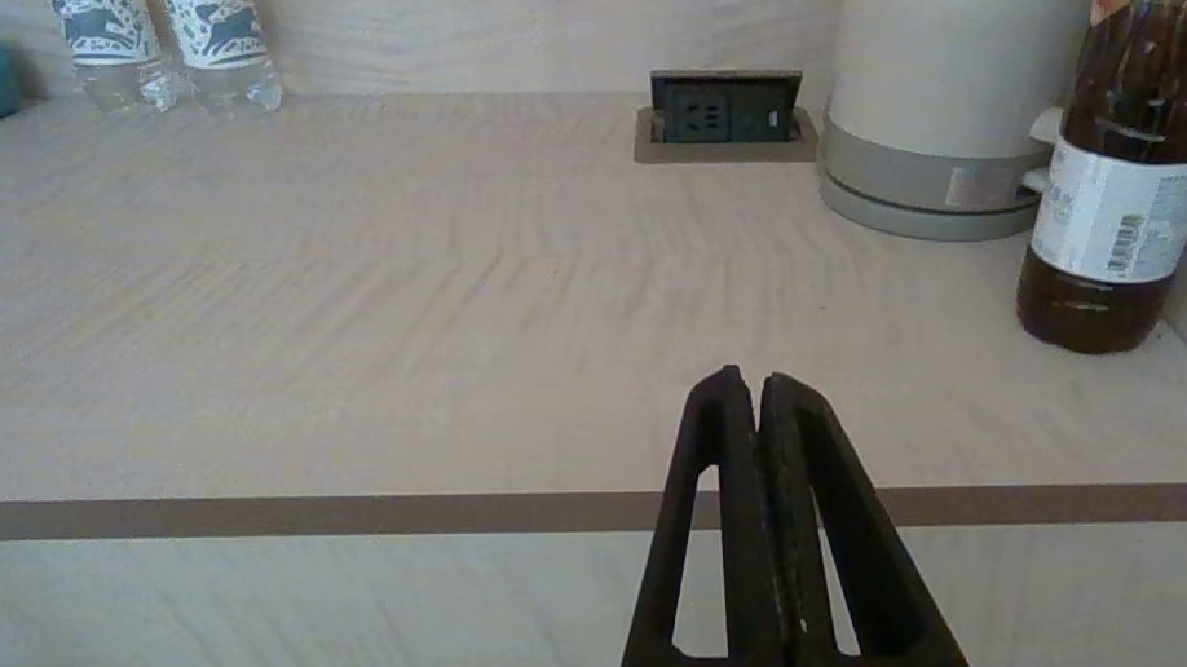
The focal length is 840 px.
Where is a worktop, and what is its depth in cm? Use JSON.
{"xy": [383, 305], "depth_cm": 42.3}
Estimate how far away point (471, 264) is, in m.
0.459
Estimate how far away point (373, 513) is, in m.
0.307
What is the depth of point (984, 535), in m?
0.314
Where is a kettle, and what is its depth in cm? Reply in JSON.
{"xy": [952, 96], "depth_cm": 42.8}
